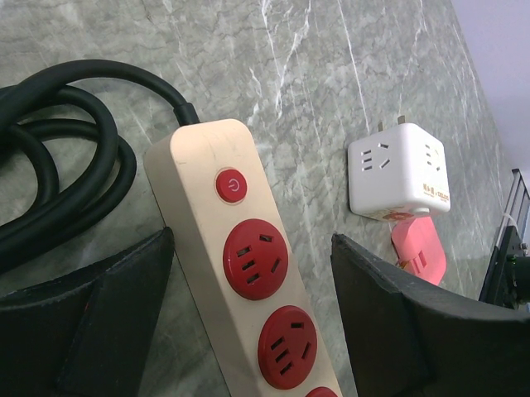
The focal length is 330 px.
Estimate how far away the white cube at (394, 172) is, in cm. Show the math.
Physical span ~ 7.2 cm
Edge pixels: (349, 178), (446, 166)
Span in the image = sqrt((446 - 349)**2 + (178 - 166)**2) = 98 px
Distance = focal length * physical span / span in the image = 330 * 7.2 / 98 = 24.2 cm
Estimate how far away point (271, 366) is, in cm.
13.9
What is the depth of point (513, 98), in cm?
58.3
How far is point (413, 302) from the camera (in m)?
0.072
